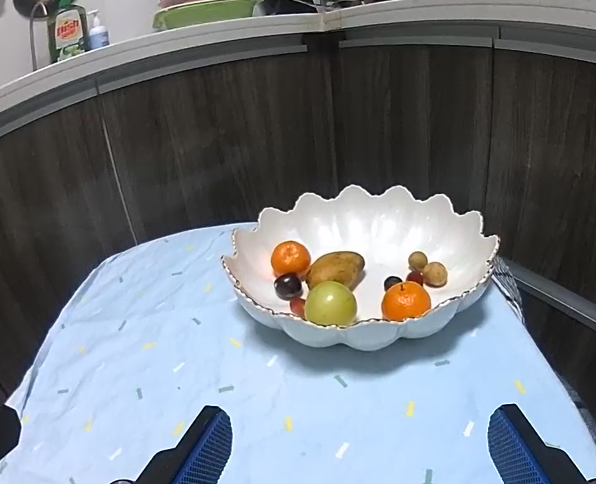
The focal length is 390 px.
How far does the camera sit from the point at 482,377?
0.286 m

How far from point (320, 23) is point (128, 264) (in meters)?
0.555

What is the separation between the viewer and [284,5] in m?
1.067

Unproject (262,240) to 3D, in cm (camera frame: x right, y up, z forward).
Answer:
(-4.3, 0.3, 47.2)

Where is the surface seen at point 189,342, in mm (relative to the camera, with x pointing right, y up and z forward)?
(-116, -101, 392)

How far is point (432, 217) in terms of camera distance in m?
0.465

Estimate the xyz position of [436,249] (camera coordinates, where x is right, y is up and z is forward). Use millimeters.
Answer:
(164, -7, 446)

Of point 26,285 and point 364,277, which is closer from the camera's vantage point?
point 364,277

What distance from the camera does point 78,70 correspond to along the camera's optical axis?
1.658 ft

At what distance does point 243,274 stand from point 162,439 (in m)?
0.187

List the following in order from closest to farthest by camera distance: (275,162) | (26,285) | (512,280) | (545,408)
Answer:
(545,408)
(512,280)
(26,285)
(275,162)

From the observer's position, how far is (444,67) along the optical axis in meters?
0.508

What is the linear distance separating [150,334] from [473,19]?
549 mm

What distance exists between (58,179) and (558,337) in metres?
0.825

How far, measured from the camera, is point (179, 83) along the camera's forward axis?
62.0 centimetres

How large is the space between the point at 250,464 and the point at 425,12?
1.921 ft

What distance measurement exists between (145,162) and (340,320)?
477 millimetres

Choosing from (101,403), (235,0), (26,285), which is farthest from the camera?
(235,0)

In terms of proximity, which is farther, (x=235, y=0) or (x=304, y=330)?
(x=235, y=0)

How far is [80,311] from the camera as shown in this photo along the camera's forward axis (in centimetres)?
46.5

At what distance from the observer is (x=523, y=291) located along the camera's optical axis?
50.6 centimetres

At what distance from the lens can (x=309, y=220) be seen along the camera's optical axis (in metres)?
0.512

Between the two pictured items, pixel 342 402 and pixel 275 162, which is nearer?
pixel 342 402
